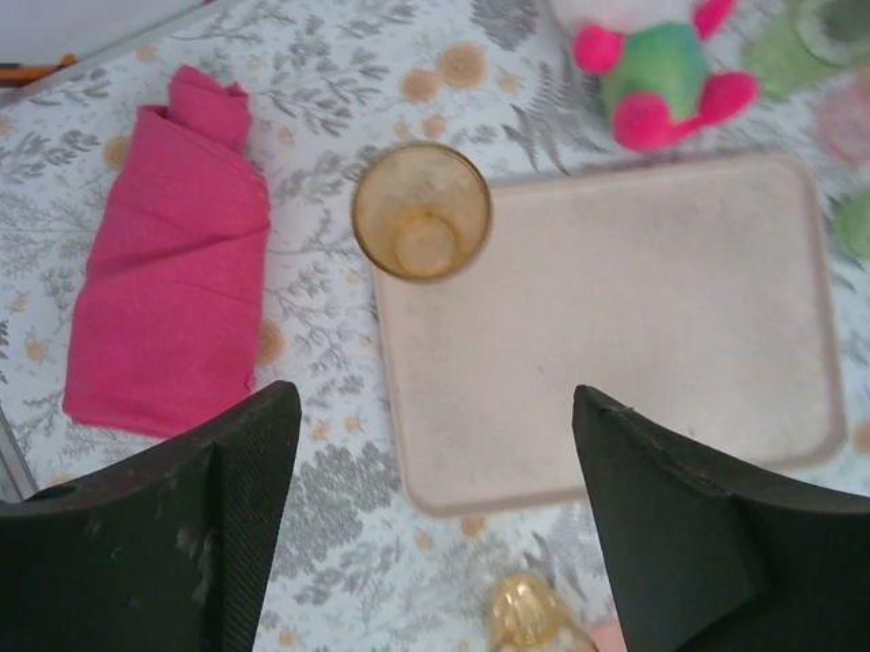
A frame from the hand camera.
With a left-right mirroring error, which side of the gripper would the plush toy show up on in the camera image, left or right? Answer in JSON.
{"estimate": "left"}
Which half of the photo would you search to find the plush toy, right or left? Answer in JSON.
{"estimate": "right"}
